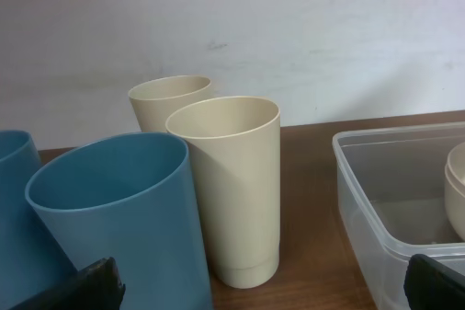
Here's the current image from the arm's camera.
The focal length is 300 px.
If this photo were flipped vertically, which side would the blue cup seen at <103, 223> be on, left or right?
left

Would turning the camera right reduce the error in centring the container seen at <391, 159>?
yes

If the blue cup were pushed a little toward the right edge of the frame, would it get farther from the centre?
no

